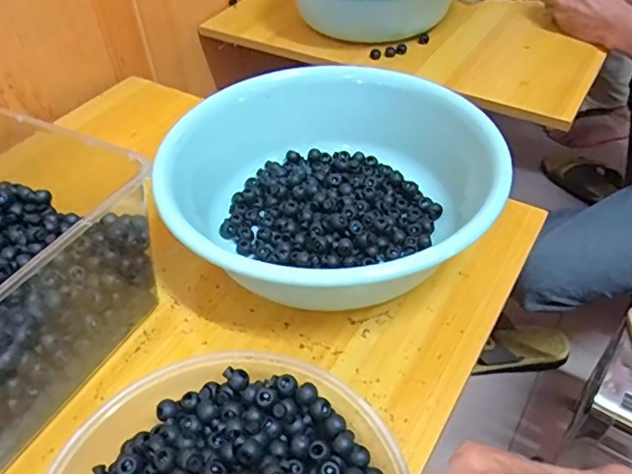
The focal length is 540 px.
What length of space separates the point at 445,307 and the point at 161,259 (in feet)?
0.874

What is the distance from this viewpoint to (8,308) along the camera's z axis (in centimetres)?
40.8

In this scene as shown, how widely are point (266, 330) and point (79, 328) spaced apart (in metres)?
0.146

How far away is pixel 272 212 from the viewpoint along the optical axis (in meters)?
0.544

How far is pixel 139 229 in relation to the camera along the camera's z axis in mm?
426

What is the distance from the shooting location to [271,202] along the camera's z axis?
553mm

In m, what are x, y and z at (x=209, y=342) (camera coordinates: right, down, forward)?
(-0.089, 0.088, 0.457)

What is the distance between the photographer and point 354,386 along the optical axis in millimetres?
421

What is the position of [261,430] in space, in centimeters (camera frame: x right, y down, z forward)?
(-3.6, 12.9, 36.4)

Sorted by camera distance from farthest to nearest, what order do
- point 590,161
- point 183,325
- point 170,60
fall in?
1. point 590,161
2. point 170,60
3. point 183,325

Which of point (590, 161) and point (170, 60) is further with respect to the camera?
point (590, 161)

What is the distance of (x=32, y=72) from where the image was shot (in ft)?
2.267

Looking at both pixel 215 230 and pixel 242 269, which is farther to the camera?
pixel 215 230

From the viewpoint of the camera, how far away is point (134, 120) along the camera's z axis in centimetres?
70.0

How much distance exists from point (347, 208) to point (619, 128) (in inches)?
45.79

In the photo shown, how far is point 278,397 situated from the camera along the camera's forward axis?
38.2 centimetres

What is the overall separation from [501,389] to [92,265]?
76.5cm

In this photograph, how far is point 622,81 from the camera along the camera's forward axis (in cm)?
123.0

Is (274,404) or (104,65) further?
(104,65)

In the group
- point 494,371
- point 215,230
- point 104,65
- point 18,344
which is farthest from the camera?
point 494,371

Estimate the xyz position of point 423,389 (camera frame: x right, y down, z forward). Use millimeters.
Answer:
(83, 117, 416)

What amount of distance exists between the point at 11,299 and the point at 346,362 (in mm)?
261

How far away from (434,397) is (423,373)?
0.022 m
